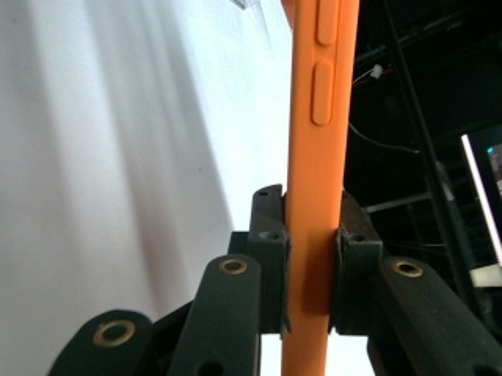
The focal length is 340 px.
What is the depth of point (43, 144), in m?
0.128
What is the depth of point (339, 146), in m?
0.077
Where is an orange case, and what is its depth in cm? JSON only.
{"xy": [325, 18], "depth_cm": 7.0}
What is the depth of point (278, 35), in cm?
39.2
